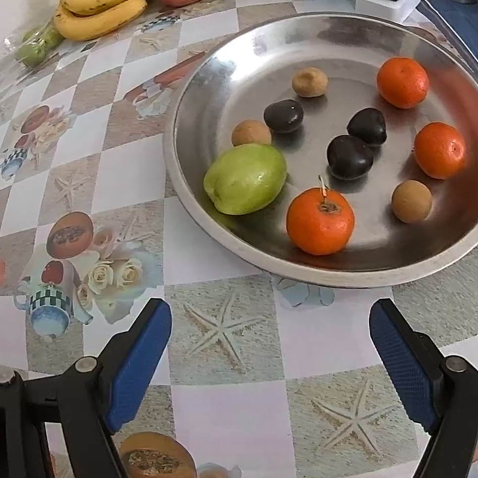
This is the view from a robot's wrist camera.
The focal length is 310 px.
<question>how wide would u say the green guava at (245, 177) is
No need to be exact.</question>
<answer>5 cm or so.</answer>
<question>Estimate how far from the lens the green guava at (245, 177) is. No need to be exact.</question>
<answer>16 cm or so.</answer>
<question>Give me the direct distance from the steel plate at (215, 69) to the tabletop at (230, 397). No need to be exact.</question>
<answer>Around 23 cm.</answer>
